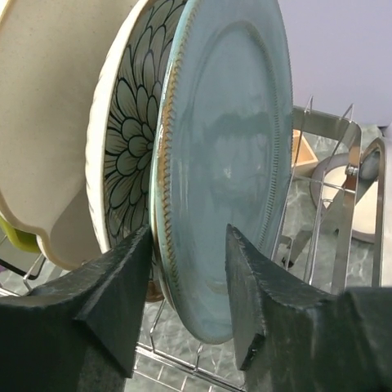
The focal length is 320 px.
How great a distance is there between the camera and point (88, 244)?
0.198 metres

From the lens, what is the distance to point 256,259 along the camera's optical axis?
100 millimetres

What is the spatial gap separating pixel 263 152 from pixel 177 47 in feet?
0.486

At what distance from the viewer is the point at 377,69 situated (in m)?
0.684

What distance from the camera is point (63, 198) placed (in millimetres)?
176

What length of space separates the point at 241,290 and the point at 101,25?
0.165 meters

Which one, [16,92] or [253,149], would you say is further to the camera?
[253,149]

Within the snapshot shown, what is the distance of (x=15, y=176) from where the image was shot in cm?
14.4

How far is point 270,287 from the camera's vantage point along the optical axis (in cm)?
7.8

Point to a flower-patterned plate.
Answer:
(131, 123)

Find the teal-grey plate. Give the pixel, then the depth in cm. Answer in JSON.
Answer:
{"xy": [234, 139], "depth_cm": 19.7}

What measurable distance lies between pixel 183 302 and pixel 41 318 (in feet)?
0.312

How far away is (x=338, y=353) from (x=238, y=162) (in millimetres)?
176

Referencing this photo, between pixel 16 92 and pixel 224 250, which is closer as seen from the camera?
pixel 16 92

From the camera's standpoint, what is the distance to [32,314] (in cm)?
4.4

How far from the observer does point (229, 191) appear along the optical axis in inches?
7.82

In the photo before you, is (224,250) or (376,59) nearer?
(224,250)

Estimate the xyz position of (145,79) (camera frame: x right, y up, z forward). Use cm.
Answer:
(-3.0, 7.0, 19.1)

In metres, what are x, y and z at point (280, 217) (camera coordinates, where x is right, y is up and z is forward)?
(0.075, -0.019, 0.286)
